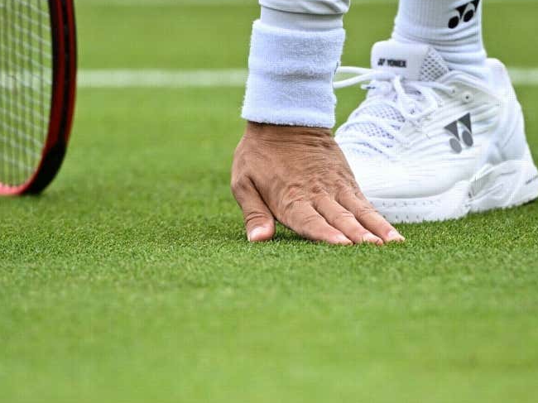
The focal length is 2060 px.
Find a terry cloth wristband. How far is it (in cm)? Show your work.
Pixel: (291, 76)
Edges: (278, 123), (305, 31)
Apparent span = √((305 − 278)² + (123 − 31)²) = 96 px
Physical span ≈ 7.4 cm
Depth = focal length × physical span / apparent span = 2060 × 7.4 / 96 = 158.8 cm
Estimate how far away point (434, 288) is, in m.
1.41
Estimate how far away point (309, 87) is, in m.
1.59
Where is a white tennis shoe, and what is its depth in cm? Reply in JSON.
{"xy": [435, 138], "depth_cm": 168.5}
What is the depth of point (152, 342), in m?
1.32
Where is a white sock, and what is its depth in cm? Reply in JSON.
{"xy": [444, 18], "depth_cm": 170.9}
